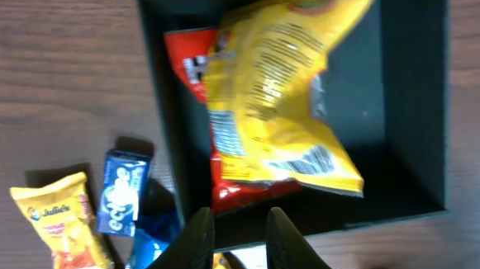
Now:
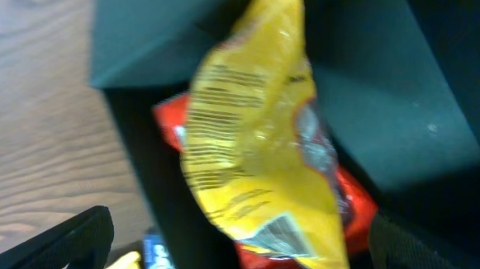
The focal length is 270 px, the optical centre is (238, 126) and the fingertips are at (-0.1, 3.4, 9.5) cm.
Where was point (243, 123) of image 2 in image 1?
[295, 76]
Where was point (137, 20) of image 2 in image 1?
out of view
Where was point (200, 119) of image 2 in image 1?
[269, 62]
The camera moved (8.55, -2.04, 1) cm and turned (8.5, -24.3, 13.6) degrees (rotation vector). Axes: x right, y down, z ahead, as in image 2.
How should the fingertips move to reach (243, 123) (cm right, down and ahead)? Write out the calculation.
Match in image 1: (295, 76)
Lens distortion: small
With the camera's turn undone = (295, 76) rotated by (-8.5, 24.3, -13.6) degrees = (419, 82)
Disparity in x = 419 - 243 = 176 px
Pixels from centre = 419 - 238 = 181 px
Depth = (focal length · move right - pixels from centre · move ahead) / disparity = (270 · 8.55 - 181 · 1) / 176 = (2308.5 - 181) / 176 = 2127.5 / 176 = 12.1 cm
Right of the camera = (x - centre x) · depth / focal length = (243 - 238) · 12.1 / 270 = 0.2 cm
Down from the camera = (y - centre y) · depth / focal length = (123 - 126) · 12.1 / 270 = -0.1 cm
From the fingertips = (right, down, depth) - fingertips = (0.2, -0.1, 12.1) - (-0.1, 3.4, 9.5) = (0.3, -3.5, 2.6) cm
Between the fingers? no
